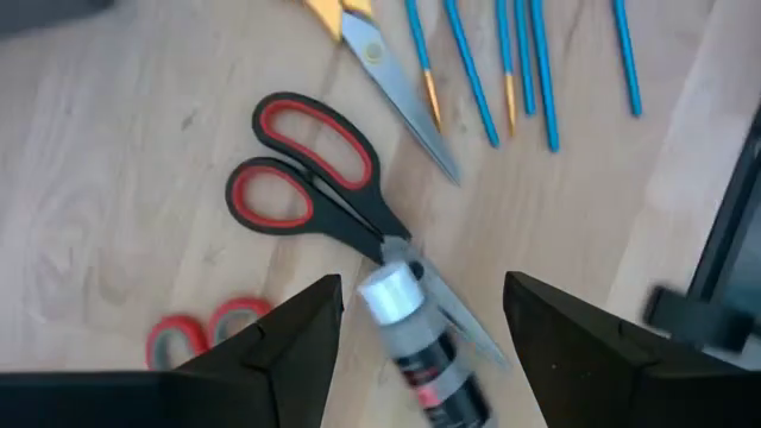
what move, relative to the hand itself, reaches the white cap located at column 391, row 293 left by 0.7 cm, down by 4.1 cm, forward by 6.3 cm
